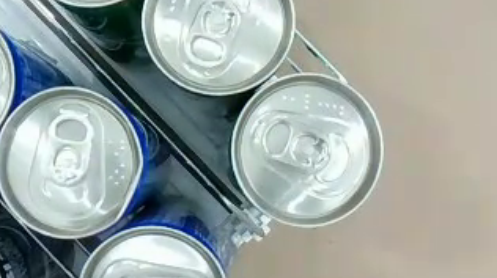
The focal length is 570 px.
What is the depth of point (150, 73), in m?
0.32
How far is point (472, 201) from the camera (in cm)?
32.3
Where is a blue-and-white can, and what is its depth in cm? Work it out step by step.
Pixel: (77, 165)
Endpoints: (10, 118), (132, 209)
Size in the image = sqrt((132 - 10)**2 + (209 - 118)**2) = 152 px
Physical size ~ 5.3 cm
Depth = focal length * physical size / size in the image = 570 * 5.3 / 152 = 19.9 cm
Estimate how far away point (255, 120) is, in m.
0.19
